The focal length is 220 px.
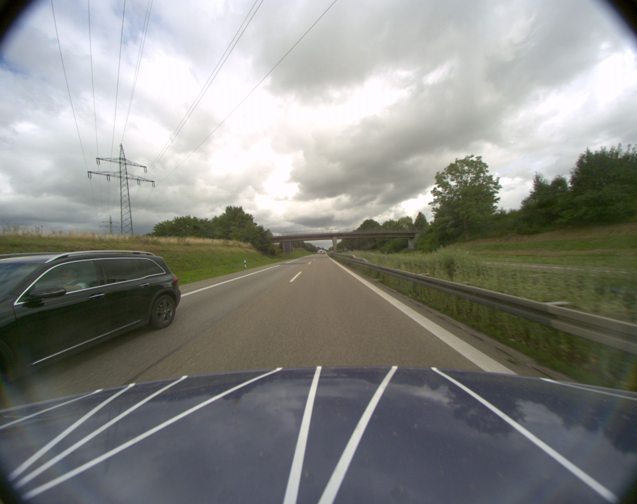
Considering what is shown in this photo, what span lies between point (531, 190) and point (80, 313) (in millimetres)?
33572

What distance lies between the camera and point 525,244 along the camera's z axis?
22.7 meters

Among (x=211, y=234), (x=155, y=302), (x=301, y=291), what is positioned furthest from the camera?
(x=211, y=234)

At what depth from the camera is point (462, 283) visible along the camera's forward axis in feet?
27.1

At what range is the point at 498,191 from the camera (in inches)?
1189

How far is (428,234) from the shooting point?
5540cm

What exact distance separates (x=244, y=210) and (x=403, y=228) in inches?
2015

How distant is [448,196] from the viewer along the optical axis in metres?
33.9

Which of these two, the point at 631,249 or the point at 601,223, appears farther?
the point at 601,223

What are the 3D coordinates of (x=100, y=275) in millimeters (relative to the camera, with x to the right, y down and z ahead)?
(-3906, 367, 3990)

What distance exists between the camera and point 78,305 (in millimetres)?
3079

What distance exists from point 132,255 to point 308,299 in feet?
47.0

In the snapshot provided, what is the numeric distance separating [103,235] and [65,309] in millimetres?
16600

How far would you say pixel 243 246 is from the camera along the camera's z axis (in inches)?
1572

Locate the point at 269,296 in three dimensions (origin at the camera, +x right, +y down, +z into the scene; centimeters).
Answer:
(-194, 163, 867)

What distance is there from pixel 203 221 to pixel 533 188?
220 ft

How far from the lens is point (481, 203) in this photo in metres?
35.3

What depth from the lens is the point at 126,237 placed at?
17.5 m

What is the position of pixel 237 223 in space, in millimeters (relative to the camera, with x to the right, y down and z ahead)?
(-19230, -7239, 52152)

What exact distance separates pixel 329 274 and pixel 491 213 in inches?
1025

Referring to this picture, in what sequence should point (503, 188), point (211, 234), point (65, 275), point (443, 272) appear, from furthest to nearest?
point (211, 234) > point (503, 188) > point (443, 272) > point (65, 275)

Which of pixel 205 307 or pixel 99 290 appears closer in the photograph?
pixel 99 290

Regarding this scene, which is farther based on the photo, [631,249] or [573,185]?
[573,185]
